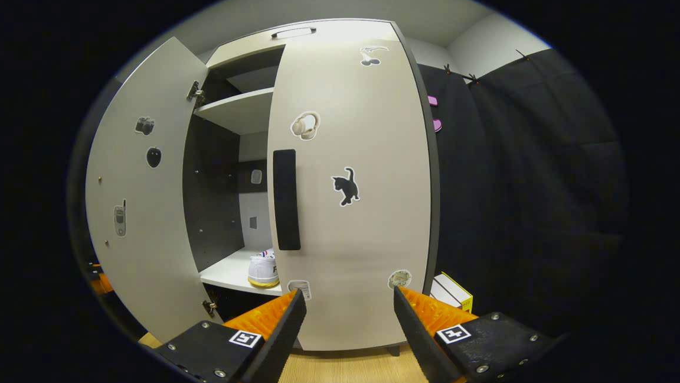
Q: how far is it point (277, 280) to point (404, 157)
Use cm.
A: Approximately 34.1 cm.
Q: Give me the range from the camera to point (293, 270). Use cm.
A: Approximately 25.6 cm.
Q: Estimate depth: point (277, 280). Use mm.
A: Approximately 317 mm.
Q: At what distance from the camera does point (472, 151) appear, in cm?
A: Approximately 73.6 cm.
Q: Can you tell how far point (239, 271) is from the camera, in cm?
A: Approximately 38.1 cm.
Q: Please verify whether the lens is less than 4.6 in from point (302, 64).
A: No.
